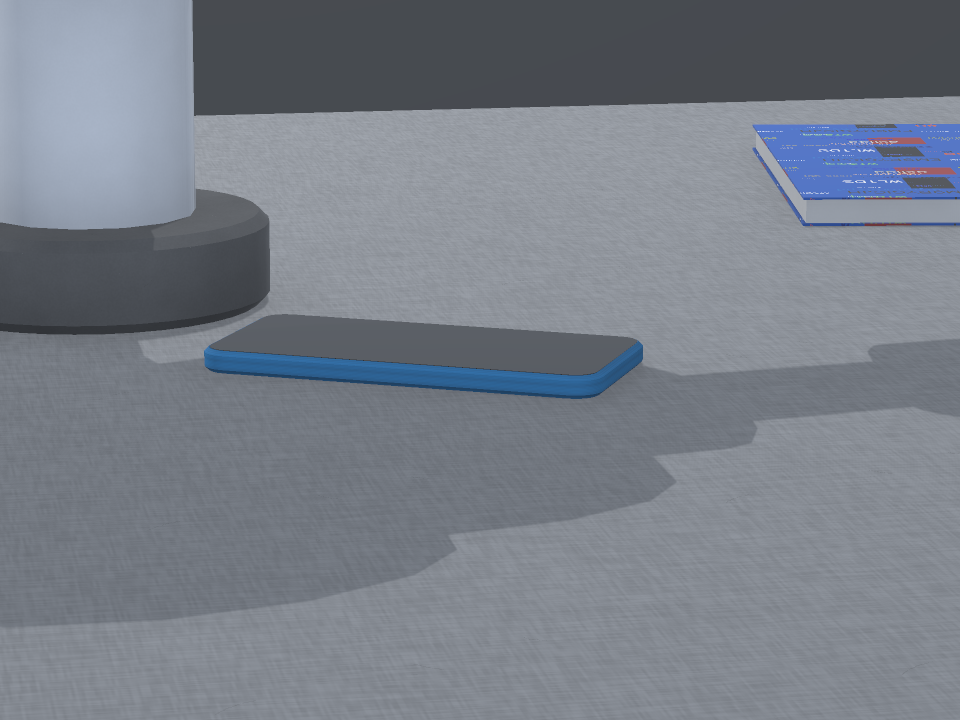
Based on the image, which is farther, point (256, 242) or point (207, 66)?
point (207, 66)

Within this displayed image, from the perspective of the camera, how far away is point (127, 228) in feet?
4.206

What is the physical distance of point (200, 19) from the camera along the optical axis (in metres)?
1.967

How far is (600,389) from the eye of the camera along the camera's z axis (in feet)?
3.819

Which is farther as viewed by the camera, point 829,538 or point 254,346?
point 254,346

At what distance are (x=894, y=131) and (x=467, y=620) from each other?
2.686ft

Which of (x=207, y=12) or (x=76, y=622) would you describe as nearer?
(x=76, y=622)

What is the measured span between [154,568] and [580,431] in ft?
0.674

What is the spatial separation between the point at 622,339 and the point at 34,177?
234 mm

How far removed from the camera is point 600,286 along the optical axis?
1355 millimetres

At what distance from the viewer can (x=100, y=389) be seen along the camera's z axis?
1.174 meters

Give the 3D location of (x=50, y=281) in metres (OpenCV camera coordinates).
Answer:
(-0.157, -0.029, 1.256)

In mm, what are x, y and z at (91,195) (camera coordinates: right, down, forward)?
(-145, -61, 1278)

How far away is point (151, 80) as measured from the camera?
4.196 feet

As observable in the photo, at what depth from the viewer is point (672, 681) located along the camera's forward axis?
2.803ft

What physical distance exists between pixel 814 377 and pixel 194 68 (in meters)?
0.845

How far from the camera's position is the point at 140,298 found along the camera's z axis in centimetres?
126.1
